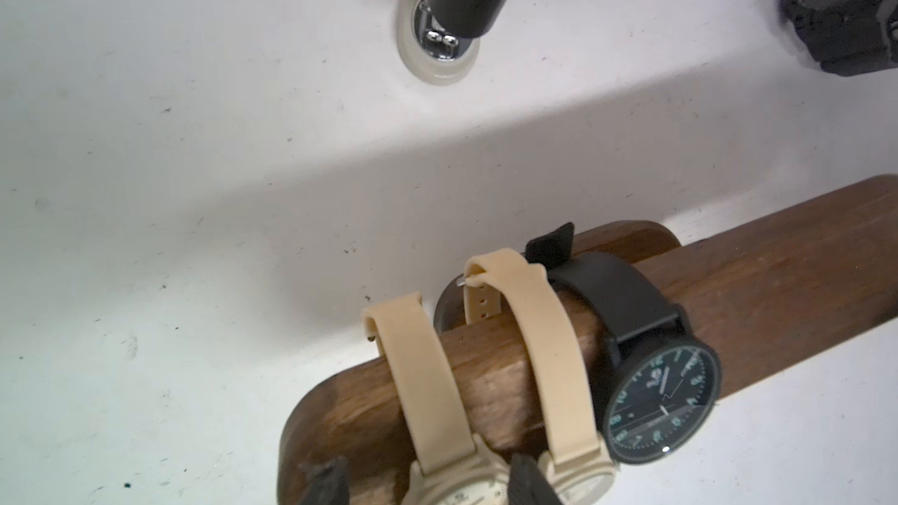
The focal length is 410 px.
<question>If a marble started at the black-dial watch at (x=658, y=405) and rolled straight toward the right edge of the photo, would it cross the photo's centre line?</question>
<answer>no</answer>
<question>After exchanging the two side halves of this picture, would the right half contain the black-dial watch at (x=658, y=405)?</question>
<answer>no</answer>
